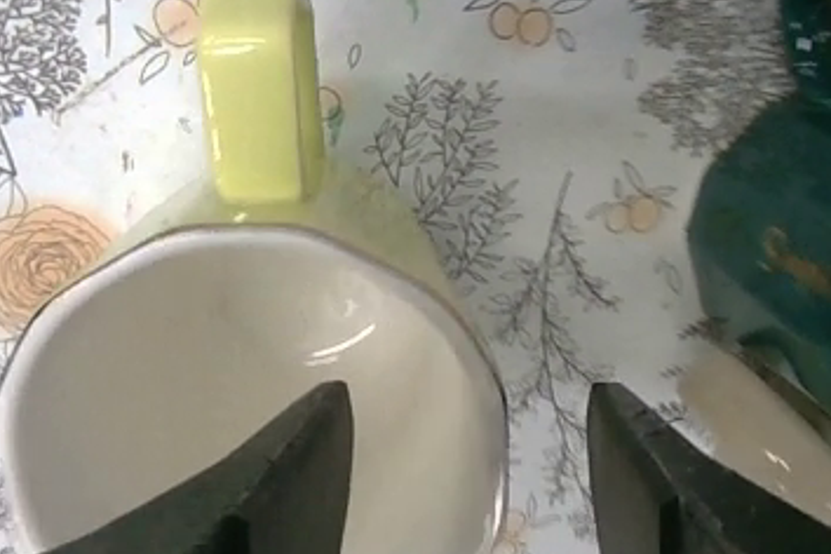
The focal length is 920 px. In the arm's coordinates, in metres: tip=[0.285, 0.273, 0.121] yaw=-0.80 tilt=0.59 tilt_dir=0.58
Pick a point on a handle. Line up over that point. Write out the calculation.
Handle: pixel (259, 62)
Where the gripper would land: (462, 405)
Gap right in the picture ~ -0.029 m
Gap up in the picture ~ 0.055 m
Picture right, in the arm's axes = (cos(yaw), sin(yaw)) = (cos(-0.80), sin(-0.80)) = (0.697, -0.717)
Picture up, in the arm's axes = (-sin(yaw), cos(yaw)) = (0.717, 0.697)
Move = gap right * picture right + gap up * picture up = -0.029 * (0.697, -0.717) + 0.055 * (0.717, 0.697) = (0.019, 0.059) m
New position = tip + move = (0.285, 0.273) + (0.019, 0.059) = (0.304, 0.332) m
Length of the move = sqrt(0.019**2 + 0.059**2) = 0.062 m
Lined up before moving (within 0.02 m)? 0.062 >= 0.02, so no
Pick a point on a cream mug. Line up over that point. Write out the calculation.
Cream mug: pixel (285, 278)
Where the gripper would land: (462, 405)
Gap right in the picture ~ -0.035 m
Gap up in the picture ~ -0.005 m (as if seen from straight overhead; perspective puts the point's pixel above the landing spot)
Picture right, in the arm's axes = (cos(yaw), sin(yaw)) = (cos(-0.80), sin(-0.80)) = (0.697, -0.717)
Picture up, in the arm's axes = (-sin(yaw), cos(yaw)) = (0.717, 0.697)
Move = gap right * picture right + gap up * picture up = -0.035 * (0.697, -0.717) + (-0.005) * (0.717, 0.697) = (-0.028, 0.022) m
New position = tip + move = (0.285, 0.273) + (-0.028, 0.022) = (0.257, 0.295) m
Length of the move = sqrt((-0.028)**2 + 0.022**2) = 0.036 m
Lined up before moving (within 0.02 m)? 0.036 >= 0.02, so no
